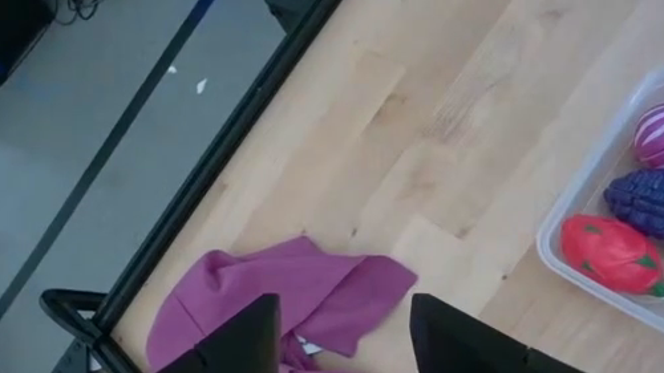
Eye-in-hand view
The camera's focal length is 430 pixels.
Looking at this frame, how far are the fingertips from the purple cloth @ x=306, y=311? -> 28.5 centimeters
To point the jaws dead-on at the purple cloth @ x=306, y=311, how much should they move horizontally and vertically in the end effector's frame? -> 1.4 centimeters left, 13.7 centimeters down
